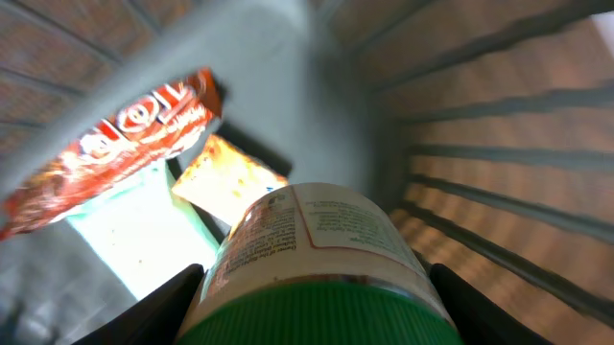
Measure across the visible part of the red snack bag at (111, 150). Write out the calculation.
Actual span ≈ 16.8 cm
Edges: (5, 207), (218, 93)
Apparent span = √((218 - 5)² + (207 - 93)²) = 242 px
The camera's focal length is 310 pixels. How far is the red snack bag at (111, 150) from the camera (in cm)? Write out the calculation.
Depth = focal length × actual span / apparent span = 310 × 16.8 / 242 = 21.5 cm
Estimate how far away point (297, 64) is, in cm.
25.5
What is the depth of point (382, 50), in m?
0.213
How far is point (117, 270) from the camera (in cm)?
24.2
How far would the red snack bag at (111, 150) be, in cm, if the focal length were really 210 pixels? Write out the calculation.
Depth = focal length × actual span / apparent span = 210 × 16.8 / 242 = 14.6 cm
